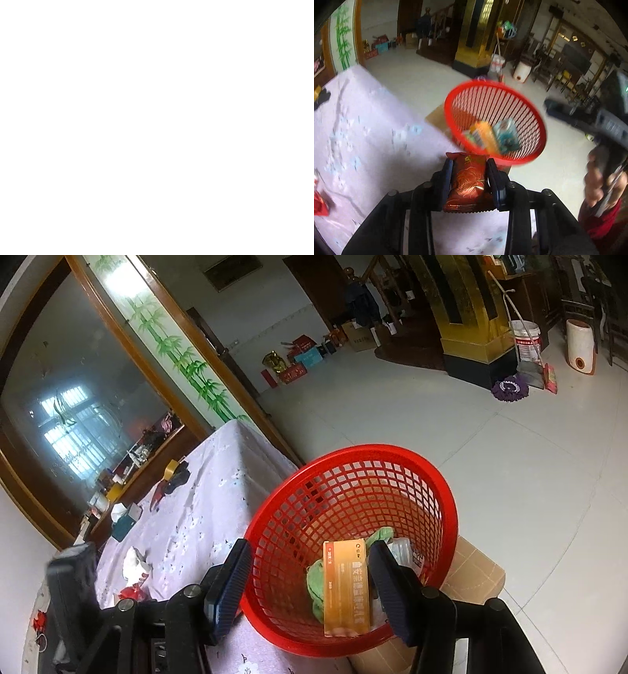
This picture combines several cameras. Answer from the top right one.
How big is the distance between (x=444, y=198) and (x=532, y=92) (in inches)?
96.66

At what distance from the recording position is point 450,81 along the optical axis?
1.681m

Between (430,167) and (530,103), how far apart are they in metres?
0.251

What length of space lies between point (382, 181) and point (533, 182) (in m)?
1.190

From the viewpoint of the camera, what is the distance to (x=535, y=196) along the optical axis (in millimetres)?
65

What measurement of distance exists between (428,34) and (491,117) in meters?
2.967

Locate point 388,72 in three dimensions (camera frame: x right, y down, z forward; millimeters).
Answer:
(-1498, -1075, 1654)

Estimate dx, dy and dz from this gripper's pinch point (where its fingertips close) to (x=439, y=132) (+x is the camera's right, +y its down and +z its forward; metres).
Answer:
(-0.050, -0.032, 0.065)

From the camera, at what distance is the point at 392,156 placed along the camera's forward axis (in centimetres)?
14.9

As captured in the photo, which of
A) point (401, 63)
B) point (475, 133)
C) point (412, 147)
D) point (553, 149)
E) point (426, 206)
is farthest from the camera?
point (401, 63)

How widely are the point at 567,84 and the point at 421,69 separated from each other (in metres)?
3.975

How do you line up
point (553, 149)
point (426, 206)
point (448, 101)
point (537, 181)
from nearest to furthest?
point (426, 206), point (448, 101), point (537, 181), point (553, 149)

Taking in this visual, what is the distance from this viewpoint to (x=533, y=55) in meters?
2.217

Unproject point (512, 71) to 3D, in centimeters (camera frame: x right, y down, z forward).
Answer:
(99.1, -138.4, 246.8)

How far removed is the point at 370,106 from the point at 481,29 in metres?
1.724

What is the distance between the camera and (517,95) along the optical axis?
27.4cm

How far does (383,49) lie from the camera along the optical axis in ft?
7.548

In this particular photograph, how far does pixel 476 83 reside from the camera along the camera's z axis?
26.3cm

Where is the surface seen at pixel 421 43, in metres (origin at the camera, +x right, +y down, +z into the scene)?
(-1.233, -2.157, 2.258)

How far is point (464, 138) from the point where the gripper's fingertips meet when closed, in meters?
0.041

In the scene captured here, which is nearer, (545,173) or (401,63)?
(545,173)

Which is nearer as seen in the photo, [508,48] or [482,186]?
[482,186]

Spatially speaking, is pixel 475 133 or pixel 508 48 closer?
pixel 475 133

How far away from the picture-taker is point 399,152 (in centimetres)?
15.5

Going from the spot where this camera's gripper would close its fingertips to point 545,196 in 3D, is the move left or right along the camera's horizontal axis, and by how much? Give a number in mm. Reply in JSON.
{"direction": "right", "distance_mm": 51}

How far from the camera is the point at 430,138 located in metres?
0.180

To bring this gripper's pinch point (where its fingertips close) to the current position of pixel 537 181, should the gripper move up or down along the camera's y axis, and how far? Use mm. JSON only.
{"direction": "down", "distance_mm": 464}
